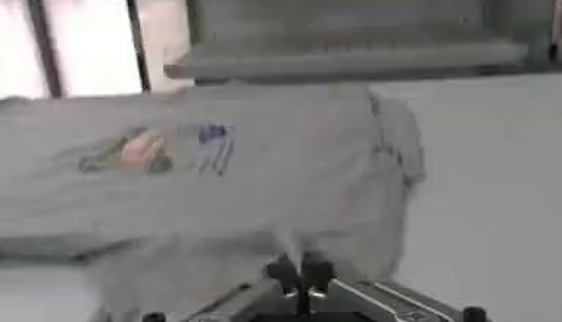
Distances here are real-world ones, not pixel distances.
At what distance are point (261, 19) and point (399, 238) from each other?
1.29 m

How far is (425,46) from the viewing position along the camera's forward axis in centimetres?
135.2

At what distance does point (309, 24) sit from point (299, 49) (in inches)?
4.27

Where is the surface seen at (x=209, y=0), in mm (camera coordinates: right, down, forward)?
(-224, -503, 1541)

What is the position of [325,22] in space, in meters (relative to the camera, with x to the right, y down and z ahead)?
(0.140, -0.430, 1.523)

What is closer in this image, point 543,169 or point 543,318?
point 543,318

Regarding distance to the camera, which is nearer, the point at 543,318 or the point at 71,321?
the point at 543,318

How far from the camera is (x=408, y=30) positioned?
149.6 cm

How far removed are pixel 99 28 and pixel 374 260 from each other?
178.0cm

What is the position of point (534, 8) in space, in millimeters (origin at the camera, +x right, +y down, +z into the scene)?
(730, -439, 1389)

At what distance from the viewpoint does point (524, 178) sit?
1.504ft

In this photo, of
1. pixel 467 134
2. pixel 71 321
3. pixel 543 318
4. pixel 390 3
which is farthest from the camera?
pixel 390 3

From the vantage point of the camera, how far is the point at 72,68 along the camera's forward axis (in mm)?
1913

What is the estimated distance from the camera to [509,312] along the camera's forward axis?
276 mm

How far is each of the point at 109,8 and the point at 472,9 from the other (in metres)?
1.27

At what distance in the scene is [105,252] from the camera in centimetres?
36.8

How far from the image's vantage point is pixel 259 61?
1.45 metres

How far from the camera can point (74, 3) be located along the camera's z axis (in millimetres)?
1834

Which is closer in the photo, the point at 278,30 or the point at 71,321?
the point at 71,321

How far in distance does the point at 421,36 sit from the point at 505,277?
4.070 ft

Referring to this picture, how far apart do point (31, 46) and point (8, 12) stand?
0.510 ft

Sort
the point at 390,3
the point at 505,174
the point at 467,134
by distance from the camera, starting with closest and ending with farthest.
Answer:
the point at 505,174 < the point at 467,134 < the point at 390,3

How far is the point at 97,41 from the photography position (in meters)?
1.86
